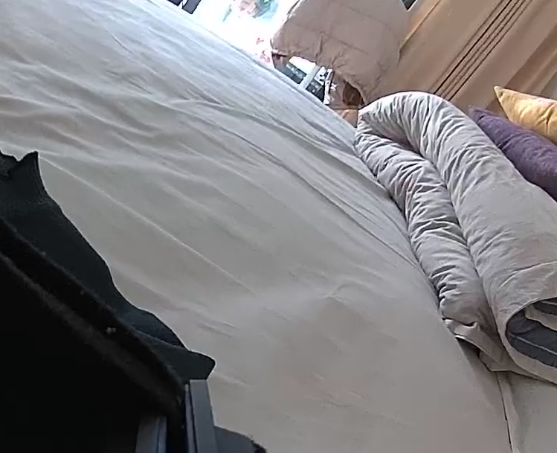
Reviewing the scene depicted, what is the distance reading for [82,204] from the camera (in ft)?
1.17

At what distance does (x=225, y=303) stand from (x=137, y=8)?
88.7cm

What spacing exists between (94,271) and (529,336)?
728 mm

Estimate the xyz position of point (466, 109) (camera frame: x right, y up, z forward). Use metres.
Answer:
(0.941, 0.574, 2.063)

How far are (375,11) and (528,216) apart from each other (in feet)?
4.51

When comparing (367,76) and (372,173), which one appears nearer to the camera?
(372,173)

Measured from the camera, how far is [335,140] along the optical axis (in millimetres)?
1192

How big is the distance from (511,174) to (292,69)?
1.35 m

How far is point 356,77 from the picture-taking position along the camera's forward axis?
1880mm

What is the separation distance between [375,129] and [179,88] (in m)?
0.71

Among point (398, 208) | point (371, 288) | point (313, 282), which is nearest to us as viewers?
point (313, 282)

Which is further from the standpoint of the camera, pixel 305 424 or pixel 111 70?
pixel 111 70

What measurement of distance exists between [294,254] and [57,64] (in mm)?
387

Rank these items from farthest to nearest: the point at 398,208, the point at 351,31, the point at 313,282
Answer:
the point at 351,31 > the point at 398,208 > the point at 313,282

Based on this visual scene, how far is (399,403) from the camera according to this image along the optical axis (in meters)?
0.47

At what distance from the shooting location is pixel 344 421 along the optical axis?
0.39 m

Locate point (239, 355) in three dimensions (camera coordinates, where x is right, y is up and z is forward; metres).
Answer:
(-0.030, -0.102, 0.354)

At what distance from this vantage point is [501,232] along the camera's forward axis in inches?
28.90

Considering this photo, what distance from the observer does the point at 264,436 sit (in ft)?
1.02

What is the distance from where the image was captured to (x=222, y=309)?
38.4cm

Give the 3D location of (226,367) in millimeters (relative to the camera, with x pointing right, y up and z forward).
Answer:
(-38, -107, 335)

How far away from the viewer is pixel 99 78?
22.06 inches

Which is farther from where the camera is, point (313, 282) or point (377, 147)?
point (377, 147)
